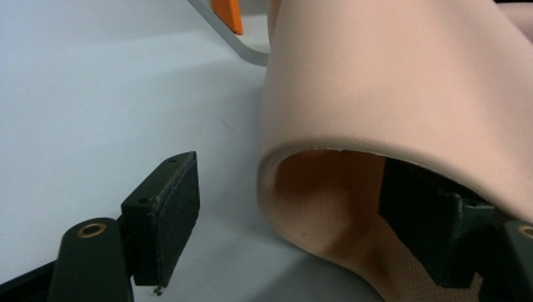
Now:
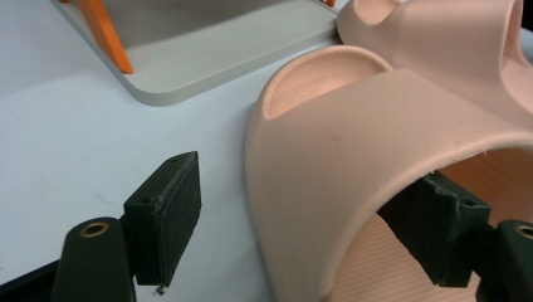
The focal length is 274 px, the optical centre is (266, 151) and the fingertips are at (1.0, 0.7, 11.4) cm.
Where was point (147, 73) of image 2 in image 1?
[254, 35]
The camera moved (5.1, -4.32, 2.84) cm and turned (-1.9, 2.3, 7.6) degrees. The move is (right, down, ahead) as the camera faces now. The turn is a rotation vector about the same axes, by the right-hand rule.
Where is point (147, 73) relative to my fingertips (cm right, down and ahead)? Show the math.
In image 1: (254, 35)
Lens distortion: small
With the camera's turn undone = (254, 35) rotated by (1.9, -2.3, -7.6) degrees = (227, 27)
Disparity in x = 227 - 147 = 80 px
Pixels from centre = 227 - 266 = -39 px
Depth = (focal length · move right - pixels from centre · move ahead) / disparity = (274 · 5.1 - (-39) · 2.84) / 80 = (1397.4 - (-110.76)) / 80 = 1508.16 / 80 = 18.9 cm
Right of the camera = (x - centre x) · depth / focal length = (147 - 266) · 18.9 / 274 = -8.2 cm
Down from the camera = (y - centre y) · depth / focal length = (73 - 151) · 18.9 / 274 = -5.4 cm
From the fingertips = (right, down, depth) - fingertips = (-8.2, -5.4, 18.9) - (1.0, 0.7, 11.4) = (-9.2, -6.1, 7.5) cm
If I closed now, would that point be between the fingertips? no
